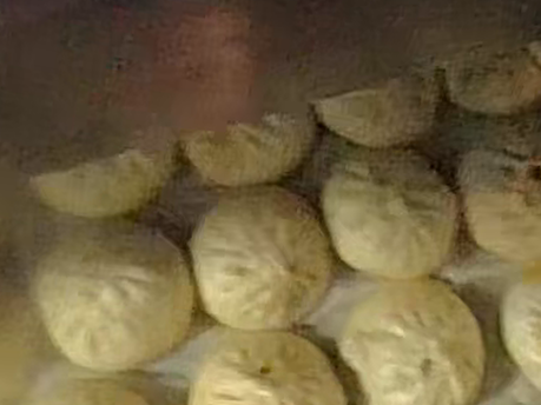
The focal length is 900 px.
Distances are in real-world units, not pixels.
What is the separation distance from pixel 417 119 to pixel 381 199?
0.188ft

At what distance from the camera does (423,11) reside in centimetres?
53.1

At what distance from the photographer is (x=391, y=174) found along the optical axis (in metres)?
0.52

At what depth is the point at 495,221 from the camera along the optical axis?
20.69 inches

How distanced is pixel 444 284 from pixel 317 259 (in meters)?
0.08

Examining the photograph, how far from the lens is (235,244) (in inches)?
19.74

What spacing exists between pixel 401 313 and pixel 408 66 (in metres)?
0.15

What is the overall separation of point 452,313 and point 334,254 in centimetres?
7.7

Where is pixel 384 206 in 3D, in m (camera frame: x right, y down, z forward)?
(0.065, 0.002, 0.510)

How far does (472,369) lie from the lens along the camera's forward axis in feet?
1.66

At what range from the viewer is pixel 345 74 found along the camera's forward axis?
533mm

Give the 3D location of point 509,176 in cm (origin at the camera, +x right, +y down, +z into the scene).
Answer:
(14.0, -1.6, 51.8)

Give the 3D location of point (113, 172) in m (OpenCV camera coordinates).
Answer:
(-0.087, -0.017, 0.509)

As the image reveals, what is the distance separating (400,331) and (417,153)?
10.8cm

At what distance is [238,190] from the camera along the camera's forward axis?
51.2 centimetres

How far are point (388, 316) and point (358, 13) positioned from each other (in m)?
0.18

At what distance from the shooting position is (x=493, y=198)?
524 mm

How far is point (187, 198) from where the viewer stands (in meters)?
0.52
